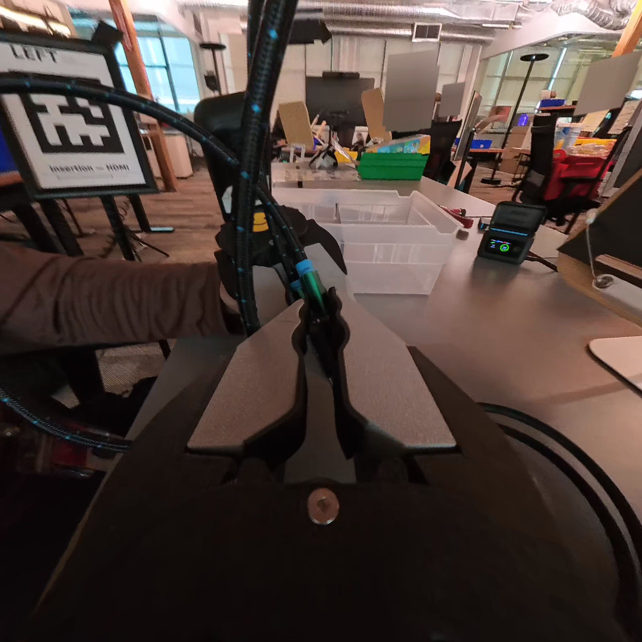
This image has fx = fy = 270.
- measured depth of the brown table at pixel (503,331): 12.9 inches.
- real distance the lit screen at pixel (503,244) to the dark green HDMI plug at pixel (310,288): 19.1 inches.
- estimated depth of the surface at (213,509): 1.9 inches.
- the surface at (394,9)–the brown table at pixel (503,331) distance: 285.7 inches.
